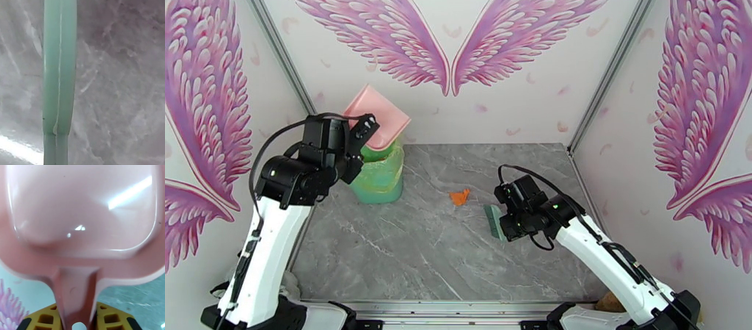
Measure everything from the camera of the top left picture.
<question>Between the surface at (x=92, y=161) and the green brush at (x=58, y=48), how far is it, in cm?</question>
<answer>22.8</answer>
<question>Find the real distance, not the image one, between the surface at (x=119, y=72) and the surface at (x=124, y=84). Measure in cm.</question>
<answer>1.3</answer>
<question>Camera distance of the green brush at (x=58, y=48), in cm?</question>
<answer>7.4</answer>
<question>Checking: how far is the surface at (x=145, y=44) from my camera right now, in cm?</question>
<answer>26.5</answer>
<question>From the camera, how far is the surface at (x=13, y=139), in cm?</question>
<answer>27.1</answer>
